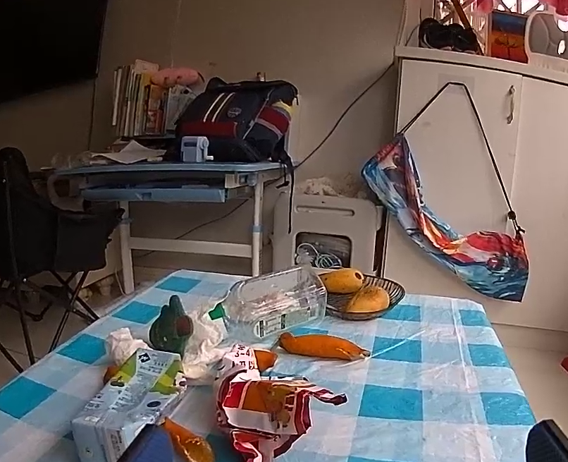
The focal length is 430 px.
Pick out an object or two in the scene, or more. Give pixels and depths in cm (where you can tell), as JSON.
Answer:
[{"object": "red snack wrapper", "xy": [265, 406], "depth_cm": 28.9}, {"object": "clear plastic bottle", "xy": [279, 297]}, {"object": "milk carton", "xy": [131, 410], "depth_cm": 26.9}, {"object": "carrot", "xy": [325, 346], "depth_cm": 43.1}]

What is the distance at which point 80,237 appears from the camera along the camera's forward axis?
1.181 metres

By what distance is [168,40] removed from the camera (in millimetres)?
1745

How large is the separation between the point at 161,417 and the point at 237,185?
107.0cm

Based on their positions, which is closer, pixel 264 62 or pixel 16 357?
pixel 16 357

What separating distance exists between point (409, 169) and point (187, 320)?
41.96 inches

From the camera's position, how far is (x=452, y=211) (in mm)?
1336

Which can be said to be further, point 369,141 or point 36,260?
point 369,141

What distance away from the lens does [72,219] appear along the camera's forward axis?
1.143 m

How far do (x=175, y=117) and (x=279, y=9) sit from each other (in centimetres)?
59.7

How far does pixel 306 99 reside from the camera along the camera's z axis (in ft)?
5.403

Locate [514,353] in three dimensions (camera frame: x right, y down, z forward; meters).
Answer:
(0.810, 0.414, 1.331)

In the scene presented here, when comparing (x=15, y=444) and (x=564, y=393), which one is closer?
(x=15, y=444)

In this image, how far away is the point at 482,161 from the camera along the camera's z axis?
128.6cm

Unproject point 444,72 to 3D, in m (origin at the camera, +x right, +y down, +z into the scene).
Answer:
(0.494, -0.534, 1.278)

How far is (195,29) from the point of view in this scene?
5.593ft

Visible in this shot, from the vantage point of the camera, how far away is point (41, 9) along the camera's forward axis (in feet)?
6.032

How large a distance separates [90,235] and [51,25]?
1.414 meters
